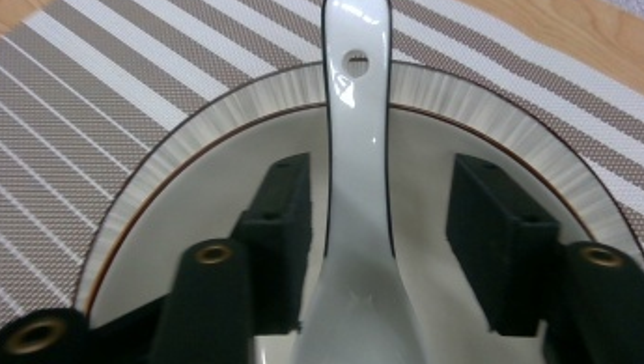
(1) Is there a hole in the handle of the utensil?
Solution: Yes, near the end.
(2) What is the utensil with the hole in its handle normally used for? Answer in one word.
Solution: Eating
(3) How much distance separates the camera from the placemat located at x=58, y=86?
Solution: 200 mm
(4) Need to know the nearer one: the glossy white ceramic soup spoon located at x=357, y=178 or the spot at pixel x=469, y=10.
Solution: the glossy white ceramic soup spoon located at x=357, y=178
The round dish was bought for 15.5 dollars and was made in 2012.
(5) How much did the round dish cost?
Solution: The round dish cost 15.5 dollars.
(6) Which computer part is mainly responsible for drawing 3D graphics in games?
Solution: The graphics card (GPU)
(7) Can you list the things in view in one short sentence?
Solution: A white spoon, a round dish with a patterned rim, a striped placemat, a wooden surface and black gripper fingers are in view.
